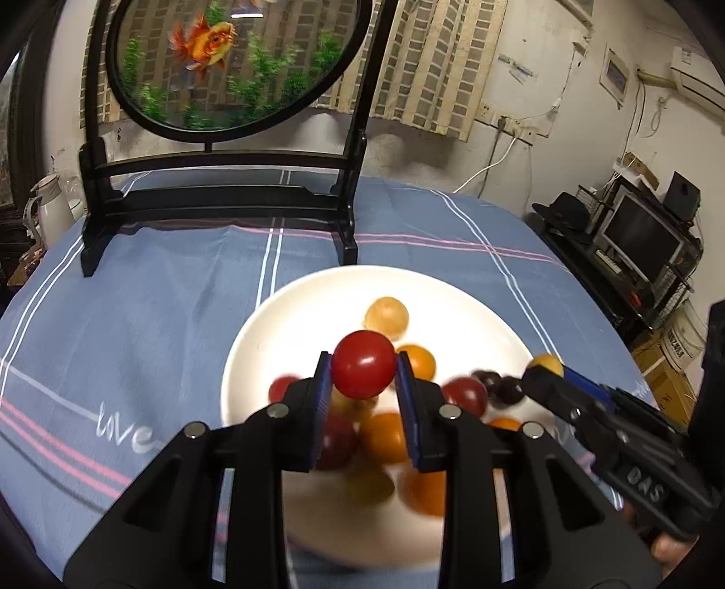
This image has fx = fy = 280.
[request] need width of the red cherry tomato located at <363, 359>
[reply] 2.7cm.
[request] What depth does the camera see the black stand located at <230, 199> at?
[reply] 29.4cm.
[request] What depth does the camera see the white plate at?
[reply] 22.7cm.
